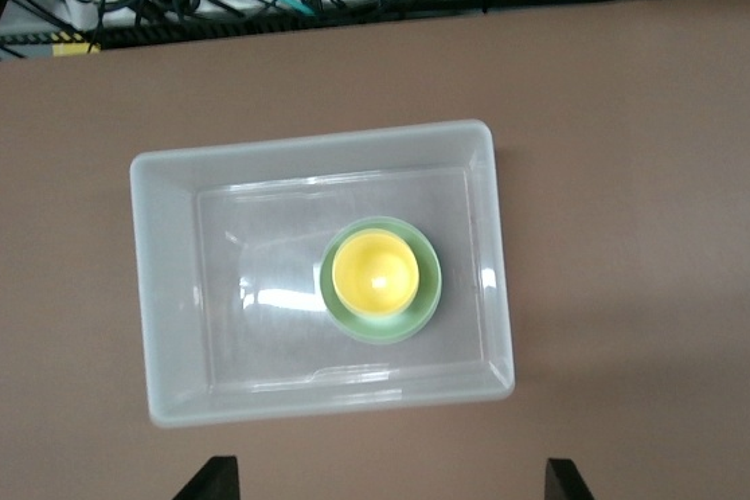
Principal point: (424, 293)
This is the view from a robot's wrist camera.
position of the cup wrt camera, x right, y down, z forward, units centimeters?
(-4.7, -2.4, 51.6)
